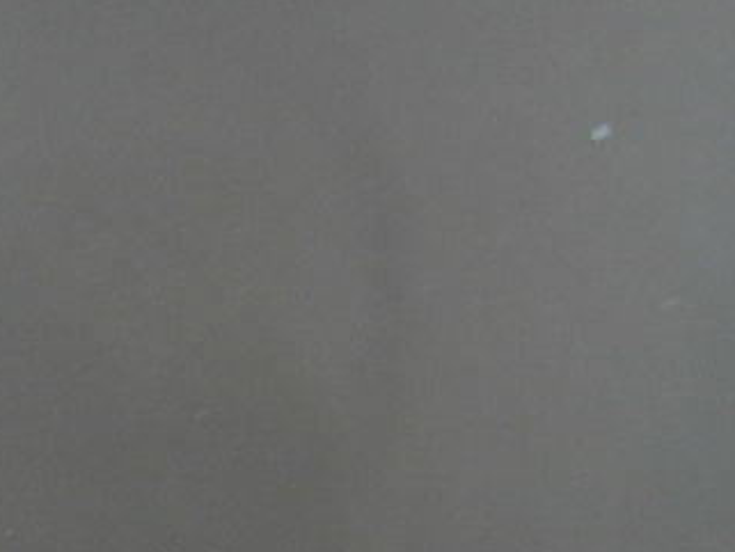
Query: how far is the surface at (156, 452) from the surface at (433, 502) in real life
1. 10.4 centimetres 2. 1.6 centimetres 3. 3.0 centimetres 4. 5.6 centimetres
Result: 4. 5.6 centimetres
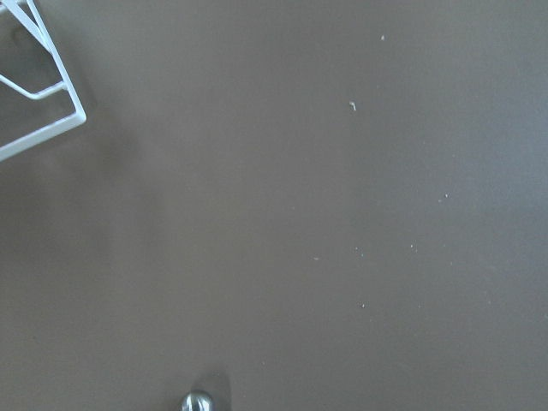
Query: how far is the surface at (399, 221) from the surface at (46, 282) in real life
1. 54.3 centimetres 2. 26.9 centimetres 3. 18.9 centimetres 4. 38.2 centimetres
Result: 2. 26.9 centimetres
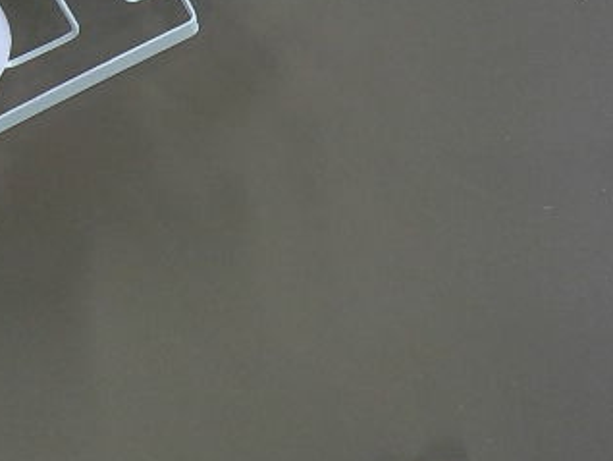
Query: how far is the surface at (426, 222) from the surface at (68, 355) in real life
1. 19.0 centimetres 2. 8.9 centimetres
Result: 1. 19.0 centimetres
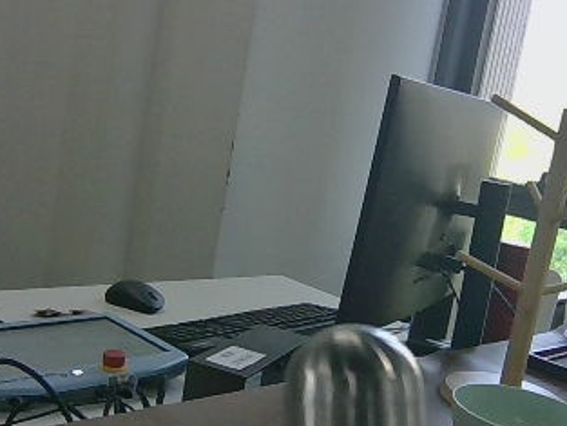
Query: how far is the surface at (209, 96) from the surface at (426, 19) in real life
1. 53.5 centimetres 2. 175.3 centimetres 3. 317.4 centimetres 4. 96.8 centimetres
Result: 4. 96.8 centimetres
